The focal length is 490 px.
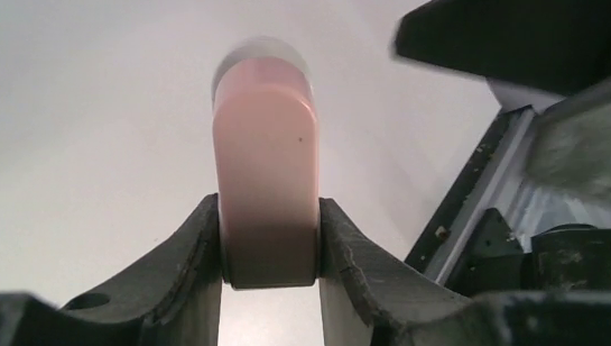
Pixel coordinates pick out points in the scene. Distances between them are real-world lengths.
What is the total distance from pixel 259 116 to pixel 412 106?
44.2 cm

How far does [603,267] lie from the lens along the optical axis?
377 mm

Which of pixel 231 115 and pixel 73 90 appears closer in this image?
pixel 231 115

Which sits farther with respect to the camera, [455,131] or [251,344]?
[455,131]

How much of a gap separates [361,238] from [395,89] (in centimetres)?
41.8

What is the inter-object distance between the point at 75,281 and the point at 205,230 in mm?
201

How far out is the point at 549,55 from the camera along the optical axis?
6.33 inches

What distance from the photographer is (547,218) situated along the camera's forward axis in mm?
621

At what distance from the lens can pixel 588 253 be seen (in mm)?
385

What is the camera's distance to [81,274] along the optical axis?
0.277 metres

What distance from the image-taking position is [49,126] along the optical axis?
28.4cm

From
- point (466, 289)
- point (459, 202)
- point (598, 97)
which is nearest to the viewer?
point (598, 97)

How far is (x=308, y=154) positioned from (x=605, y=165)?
0.175 feet

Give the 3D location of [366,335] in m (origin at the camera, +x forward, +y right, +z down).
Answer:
(0.073, 0.009, 0.024)

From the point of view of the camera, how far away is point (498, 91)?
655 millimetres

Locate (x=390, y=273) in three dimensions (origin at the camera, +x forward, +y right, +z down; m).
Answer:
(0.089, 0.015, 0.018)

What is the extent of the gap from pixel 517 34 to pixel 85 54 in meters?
0.264

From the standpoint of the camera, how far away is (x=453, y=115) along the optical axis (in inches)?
22.15

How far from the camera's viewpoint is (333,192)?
0.416 meters

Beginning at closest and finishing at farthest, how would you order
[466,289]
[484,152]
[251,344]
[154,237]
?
[154,237], [251,344], [466,289], [484,152]

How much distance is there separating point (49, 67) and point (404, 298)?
292 mm

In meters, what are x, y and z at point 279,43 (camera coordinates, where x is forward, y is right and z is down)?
(0.419, -0.023, -0.113)

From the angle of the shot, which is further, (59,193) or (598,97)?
(59,193)
